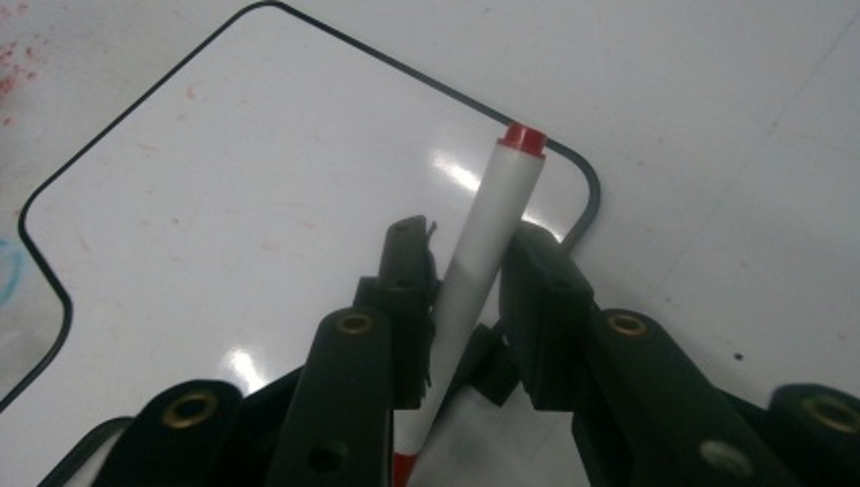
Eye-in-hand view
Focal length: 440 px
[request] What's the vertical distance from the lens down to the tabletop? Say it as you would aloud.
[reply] thirteen centimetres
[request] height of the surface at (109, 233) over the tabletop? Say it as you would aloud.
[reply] zero centimetres
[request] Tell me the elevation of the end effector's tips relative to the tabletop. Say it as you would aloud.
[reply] three centimetres
